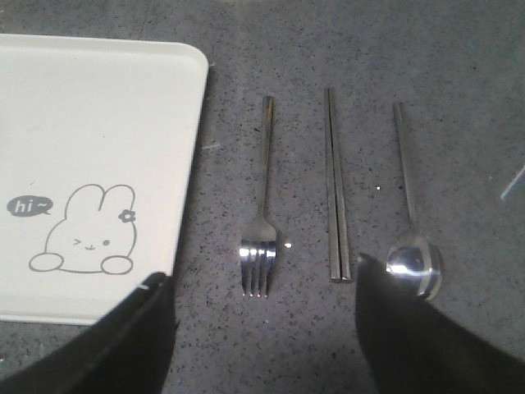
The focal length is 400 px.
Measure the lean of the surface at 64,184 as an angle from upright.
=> 89°
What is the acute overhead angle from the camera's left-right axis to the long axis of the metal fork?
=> 85°
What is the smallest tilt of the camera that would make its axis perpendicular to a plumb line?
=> 56°
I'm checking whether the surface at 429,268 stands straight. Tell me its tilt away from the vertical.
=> 90°
